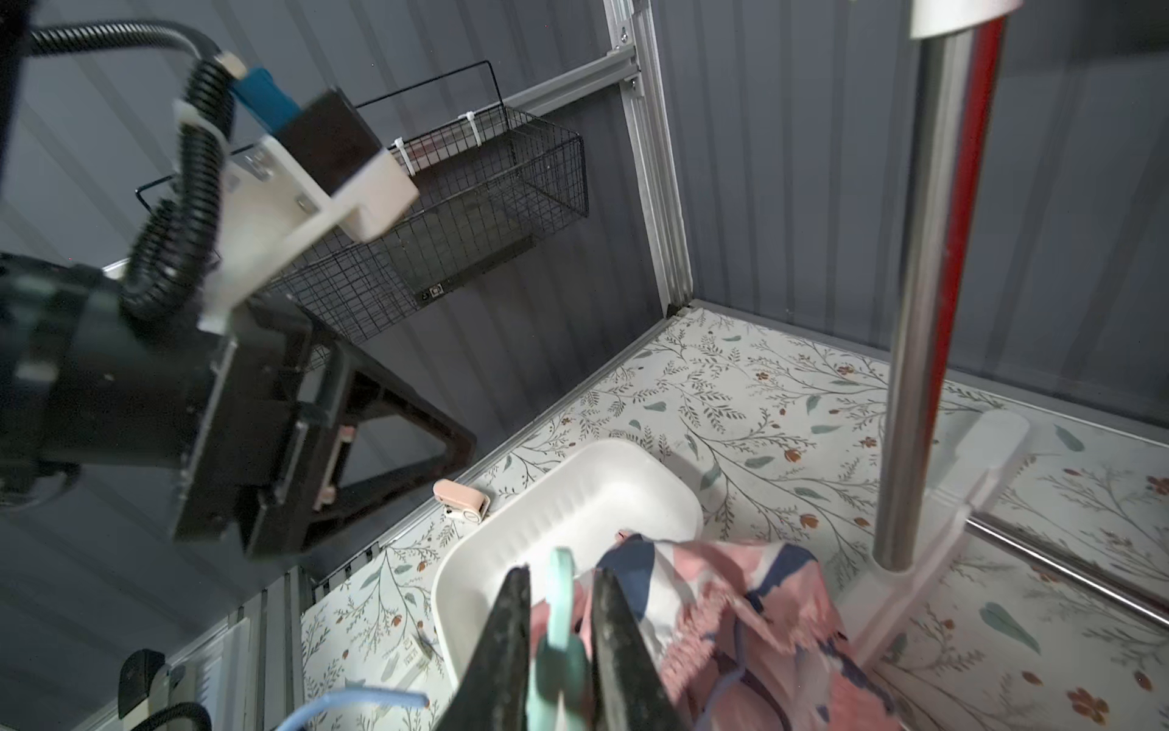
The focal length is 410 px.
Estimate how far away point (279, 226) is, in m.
0.141
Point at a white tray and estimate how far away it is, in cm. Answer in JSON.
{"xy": [610, 491], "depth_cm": 46.6}
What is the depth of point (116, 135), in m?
0.354
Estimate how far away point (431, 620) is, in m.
0.428
